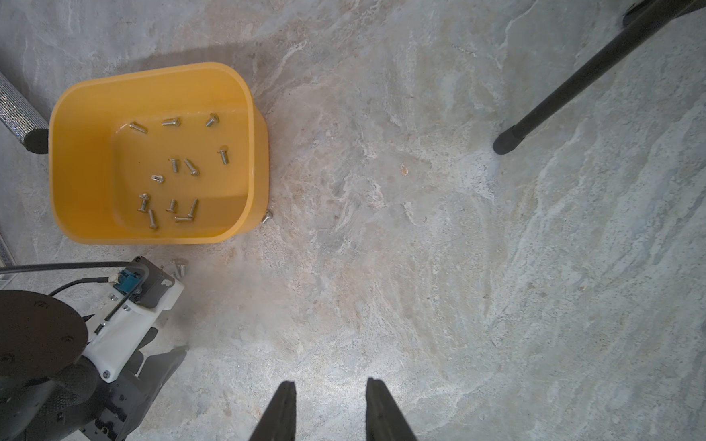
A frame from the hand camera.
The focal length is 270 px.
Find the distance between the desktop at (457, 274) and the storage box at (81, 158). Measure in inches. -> They're about 18.1 in apart.
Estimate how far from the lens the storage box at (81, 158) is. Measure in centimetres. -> Maybe 30.9 cm.
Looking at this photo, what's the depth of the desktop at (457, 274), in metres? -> Maybe 0.292 m.
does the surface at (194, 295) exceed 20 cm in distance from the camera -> yes
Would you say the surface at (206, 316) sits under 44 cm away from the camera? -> yes
